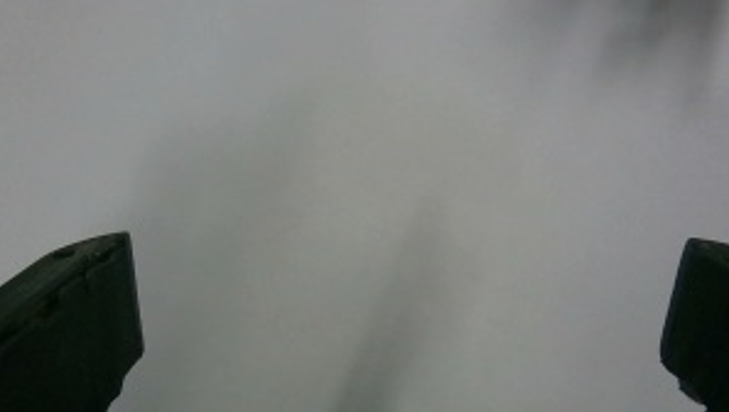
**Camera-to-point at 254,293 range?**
8.0 inches

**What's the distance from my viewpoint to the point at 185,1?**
9.9 inches

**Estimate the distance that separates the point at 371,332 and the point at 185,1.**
6.9 inches

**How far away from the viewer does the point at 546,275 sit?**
8.5 inches

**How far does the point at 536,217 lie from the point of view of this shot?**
8.8 inches

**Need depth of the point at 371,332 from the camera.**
7.9 inches

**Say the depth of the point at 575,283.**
8.4 inches

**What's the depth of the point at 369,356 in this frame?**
7.7 inches

